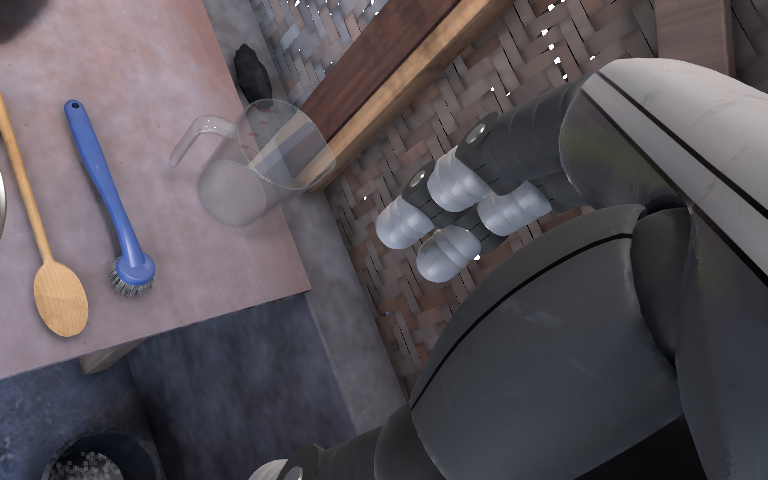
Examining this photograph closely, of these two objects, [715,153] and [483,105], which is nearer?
[715,153]

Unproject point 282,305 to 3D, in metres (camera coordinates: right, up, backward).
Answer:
(-0.150, -0.097, -1.000)

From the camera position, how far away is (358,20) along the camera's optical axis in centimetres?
91.6

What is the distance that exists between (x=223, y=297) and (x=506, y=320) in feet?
2.559

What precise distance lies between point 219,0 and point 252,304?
1.670 ft

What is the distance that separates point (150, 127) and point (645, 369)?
86.3cm

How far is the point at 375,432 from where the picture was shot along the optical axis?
11.4 centimetres

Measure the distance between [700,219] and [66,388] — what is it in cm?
152.1

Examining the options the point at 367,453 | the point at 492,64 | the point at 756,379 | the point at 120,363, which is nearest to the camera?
the point at 756,379

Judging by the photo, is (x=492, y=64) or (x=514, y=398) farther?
(x=492, y=64)

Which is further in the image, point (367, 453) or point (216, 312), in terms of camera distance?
point (216, 312)

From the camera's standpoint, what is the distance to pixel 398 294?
95.9cm

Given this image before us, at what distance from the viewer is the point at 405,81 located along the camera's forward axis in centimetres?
81.7

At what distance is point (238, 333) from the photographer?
1.109 m

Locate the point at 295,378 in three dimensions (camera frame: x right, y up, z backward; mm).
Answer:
(-132, -207, -1009)

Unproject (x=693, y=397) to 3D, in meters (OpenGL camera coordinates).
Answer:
(0.033, -0.017, -0.072)

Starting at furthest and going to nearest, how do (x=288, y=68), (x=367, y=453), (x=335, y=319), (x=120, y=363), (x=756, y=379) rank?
(x=120, y=363)
(x=288, y=68)
(x=335, y=319)
(x=367, y=453)
(x=756, y=379)

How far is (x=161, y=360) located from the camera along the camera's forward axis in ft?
4.435

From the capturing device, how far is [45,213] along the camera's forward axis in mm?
743

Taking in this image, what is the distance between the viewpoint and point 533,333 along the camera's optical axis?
0.279 feet

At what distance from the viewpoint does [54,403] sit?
4.500ft

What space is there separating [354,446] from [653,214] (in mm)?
63

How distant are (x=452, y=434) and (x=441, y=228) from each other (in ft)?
0.344
